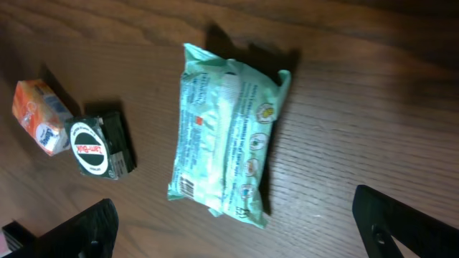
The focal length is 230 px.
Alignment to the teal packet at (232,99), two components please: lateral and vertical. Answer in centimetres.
0.2 cm right; 3.1 cm up
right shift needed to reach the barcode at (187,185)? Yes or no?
No
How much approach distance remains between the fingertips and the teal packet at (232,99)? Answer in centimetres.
Roughly 5.6 cm
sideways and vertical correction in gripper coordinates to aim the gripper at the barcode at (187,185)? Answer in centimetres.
2.9 cm left; 3.6 cm down
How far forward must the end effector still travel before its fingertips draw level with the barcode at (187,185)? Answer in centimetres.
Roughly 6.3 cm
